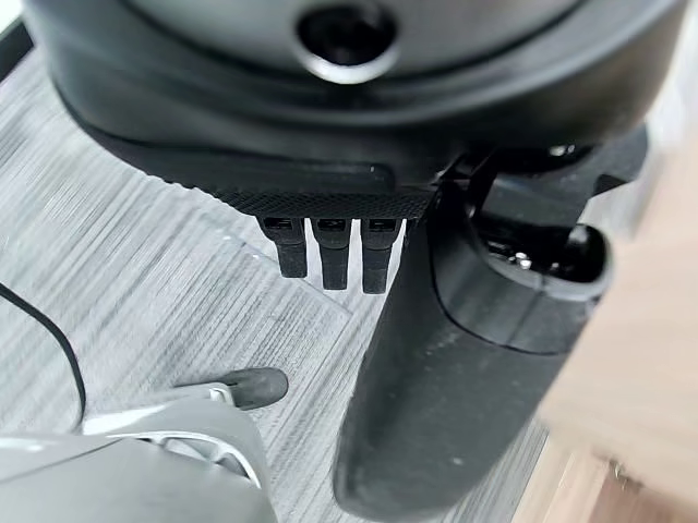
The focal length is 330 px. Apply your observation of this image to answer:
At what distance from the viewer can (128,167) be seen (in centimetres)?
54.0

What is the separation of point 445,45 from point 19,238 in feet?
2.281

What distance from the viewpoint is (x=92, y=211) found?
0.522m

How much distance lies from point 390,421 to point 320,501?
63.8 cm

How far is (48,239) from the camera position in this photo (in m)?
0.503

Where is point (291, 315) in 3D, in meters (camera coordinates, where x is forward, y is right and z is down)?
(0.599, -0.132, 0.073)

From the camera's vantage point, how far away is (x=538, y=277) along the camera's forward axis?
5.6 centimetres

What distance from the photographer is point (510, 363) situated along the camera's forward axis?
2.41 inches

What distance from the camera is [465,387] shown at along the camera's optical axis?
0.214ft

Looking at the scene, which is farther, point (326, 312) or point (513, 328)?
point (326, 312)

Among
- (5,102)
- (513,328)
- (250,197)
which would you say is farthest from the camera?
(5,102)

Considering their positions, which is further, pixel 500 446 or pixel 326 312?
pixel 326 312

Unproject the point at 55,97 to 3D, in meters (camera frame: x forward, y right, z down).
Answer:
(0.514, -0.488, -0.281)

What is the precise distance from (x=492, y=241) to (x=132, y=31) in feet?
0.208

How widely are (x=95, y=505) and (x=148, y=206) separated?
503mm

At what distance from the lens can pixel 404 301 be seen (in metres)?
0.067

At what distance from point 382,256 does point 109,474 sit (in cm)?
18.8

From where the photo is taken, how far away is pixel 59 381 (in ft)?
1.627

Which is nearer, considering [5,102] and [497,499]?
[5,102]

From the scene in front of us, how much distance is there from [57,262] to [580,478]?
3.324 ft

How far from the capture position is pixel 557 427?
0.669 meters

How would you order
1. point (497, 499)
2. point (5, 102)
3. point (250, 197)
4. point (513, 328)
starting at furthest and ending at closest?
point (497, 499), point (5, 102), point (250, 197), point (513, 328)

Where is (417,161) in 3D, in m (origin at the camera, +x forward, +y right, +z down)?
(0.057, 0.009, -0.020)
